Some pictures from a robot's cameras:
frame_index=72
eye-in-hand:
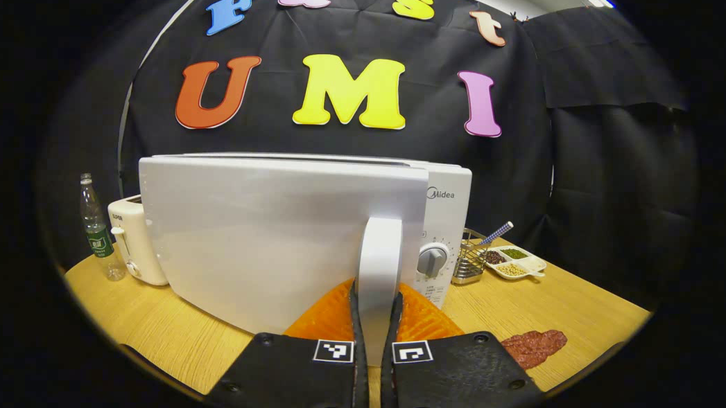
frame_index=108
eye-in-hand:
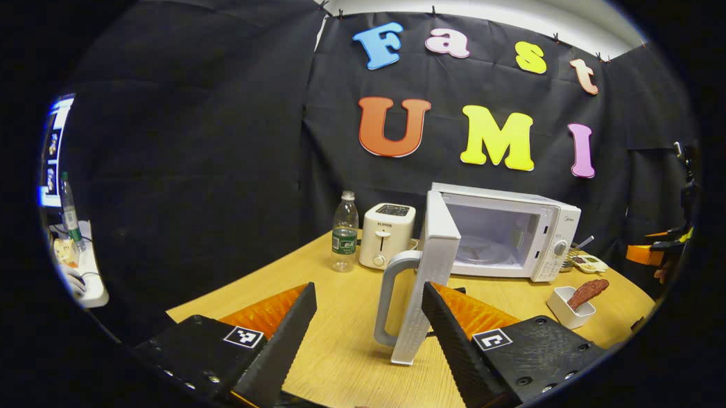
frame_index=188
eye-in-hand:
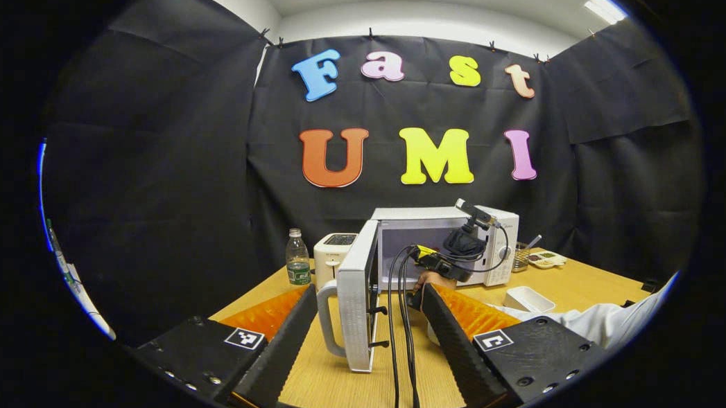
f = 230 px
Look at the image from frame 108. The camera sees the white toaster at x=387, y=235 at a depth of 50.9 cm.
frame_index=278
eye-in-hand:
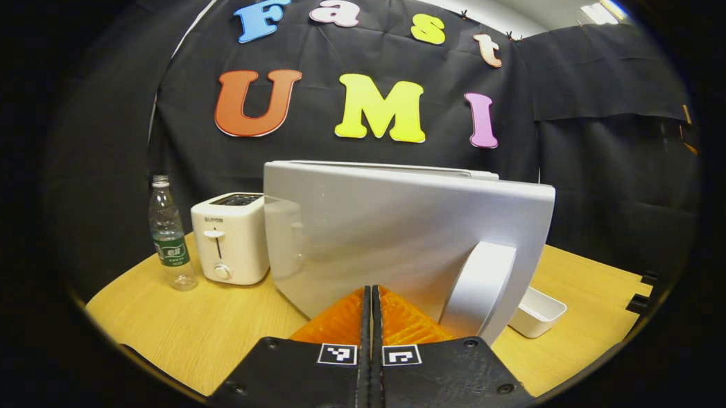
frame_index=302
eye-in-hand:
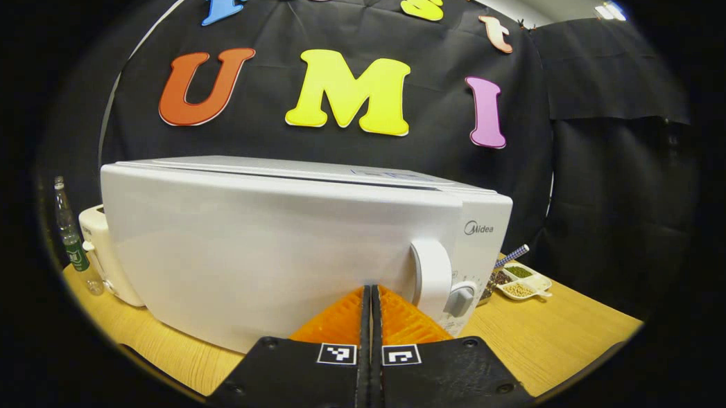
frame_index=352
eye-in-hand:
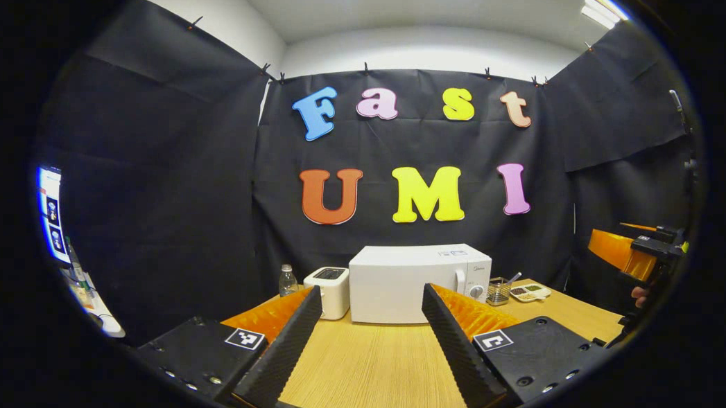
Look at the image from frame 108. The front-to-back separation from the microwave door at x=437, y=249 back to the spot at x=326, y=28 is 64.5 cm.
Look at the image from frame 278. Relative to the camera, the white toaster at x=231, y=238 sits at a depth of 30.9 cm.
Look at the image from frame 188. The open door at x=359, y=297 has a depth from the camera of 21.0 cm.
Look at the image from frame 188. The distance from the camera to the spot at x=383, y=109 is 94.4 cm.
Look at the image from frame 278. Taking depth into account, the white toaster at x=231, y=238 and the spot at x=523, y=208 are 37.2 cm apart.
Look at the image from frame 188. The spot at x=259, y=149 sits 90.5 cm from the camera.
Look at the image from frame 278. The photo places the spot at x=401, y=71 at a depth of 72.7 cm.
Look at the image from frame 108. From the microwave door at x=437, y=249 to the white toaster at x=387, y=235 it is 35.7 cm.
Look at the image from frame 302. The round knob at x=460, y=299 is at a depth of 16.4 cm.
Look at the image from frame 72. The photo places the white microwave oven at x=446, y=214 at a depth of 20.1 cm.
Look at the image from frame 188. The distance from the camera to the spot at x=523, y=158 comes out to 85.9 cm.
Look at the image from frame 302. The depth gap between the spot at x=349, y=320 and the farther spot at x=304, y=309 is 3.8 cm.
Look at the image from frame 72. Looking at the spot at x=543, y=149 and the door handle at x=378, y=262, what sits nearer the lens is the door handle at x=378, y=262.
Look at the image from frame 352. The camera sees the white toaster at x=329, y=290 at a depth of 59.8 cm.
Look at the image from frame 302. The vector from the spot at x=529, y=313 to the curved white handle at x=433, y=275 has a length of 34.5 cm.
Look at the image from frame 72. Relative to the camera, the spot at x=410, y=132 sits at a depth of 61.9 cm.
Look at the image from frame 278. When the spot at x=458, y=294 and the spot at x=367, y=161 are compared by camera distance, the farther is the spot at x=367, y=161.
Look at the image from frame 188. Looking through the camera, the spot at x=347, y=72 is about 94.4 cm away.
